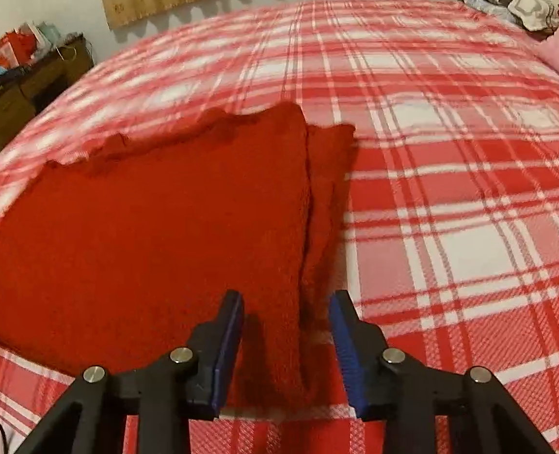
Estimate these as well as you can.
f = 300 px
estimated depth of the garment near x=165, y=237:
18.5 cm
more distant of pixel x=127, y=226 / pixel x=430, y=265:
Pixel x=127, y=226
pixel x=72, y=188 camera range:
27.0 cm
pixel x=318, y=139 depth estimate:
23.3 cm
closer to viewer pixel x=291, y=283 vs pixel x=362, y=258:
Pixel x=291, y=283
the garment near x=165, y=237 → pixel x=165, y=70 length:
50.9 cm
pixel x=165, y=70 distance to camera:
53.1 cm
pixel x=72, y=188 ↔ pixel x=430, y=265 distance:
34.2 cm
